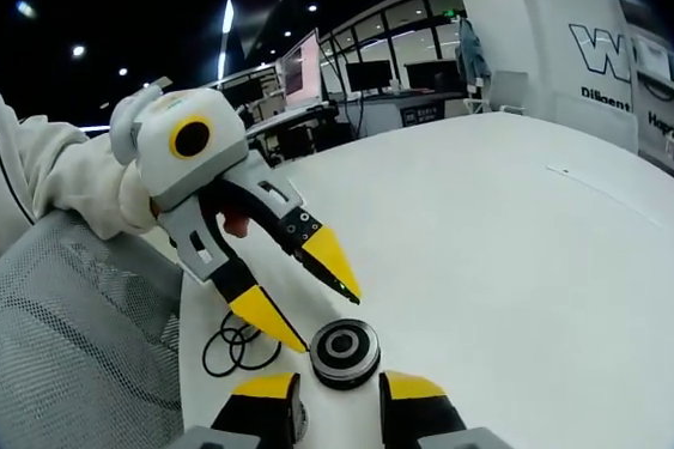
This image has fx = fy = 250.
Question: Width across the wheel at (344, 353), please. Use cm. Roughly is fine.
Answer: 4

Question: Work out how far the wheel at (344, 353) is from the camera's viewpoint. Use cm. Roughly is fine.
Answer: 13

